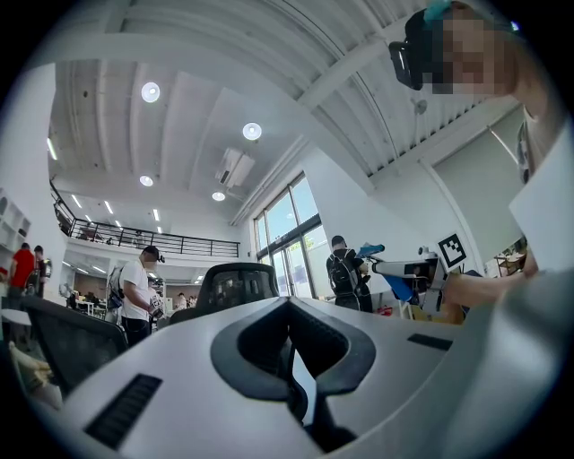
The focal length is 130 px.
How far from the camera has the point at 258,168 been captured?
180.26 inches

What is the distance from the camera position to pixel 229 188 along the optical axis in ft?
16.199

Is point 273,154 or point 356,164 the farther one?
point 273,154

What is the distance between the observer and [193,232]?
4876 mm

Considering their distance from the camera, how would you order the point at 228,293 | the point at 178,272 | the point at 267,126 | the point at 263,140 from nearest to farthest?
the point at 228,293 < the point at 267,126 < the point at 263,140 < the point at 178,272

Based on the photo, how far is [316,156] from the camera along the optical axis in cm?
338.6

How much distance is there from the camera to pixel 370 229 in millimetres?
2207

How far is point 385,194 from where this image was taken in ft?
6.772

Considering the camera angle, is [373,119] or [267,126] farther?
[267,126]

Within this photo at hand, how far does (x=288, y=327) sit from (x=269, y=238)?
5019 millimetres

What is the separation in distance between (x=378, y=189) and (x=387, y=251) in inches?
44.50

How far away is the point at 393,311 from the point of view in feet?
4.257

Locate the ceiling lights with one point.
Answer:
[252, 132]

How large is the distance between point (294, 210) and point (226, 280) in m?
3.836

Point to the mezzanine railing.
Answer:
(153, 241)

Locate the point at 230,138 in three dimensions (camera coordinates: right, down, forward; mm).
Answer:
(-1628, -2781, 3454)

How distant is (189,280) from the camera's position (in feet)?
17.228

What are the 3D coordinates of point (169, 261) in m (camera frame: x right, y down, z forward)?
(-4.340, 1.154, 4.145)

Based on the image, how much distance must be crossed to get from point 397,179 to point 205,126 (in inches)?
188.34
